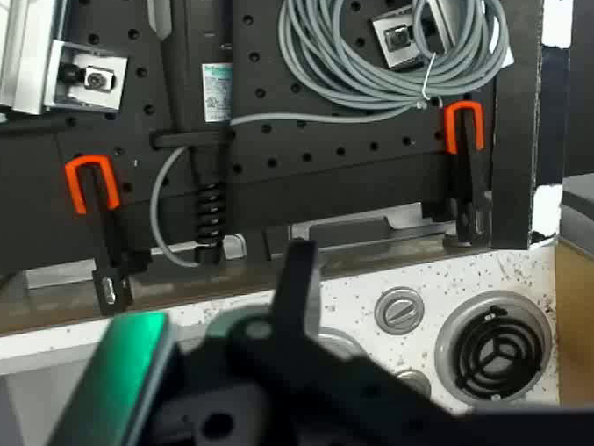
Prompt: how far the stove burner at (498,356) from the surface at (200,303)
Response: 31.5 centimetres

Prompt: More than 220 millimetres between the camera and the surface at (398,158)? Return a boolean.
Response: true

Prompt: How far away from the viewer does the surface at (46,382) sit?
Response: 72.7 centimetres

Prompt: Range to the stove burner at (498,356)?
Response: 67.4 centimetres

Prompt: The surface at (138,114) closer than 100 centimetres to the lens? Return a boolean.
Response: true

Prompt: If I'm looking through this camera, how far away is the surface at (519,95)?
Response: 47.1 centimetres

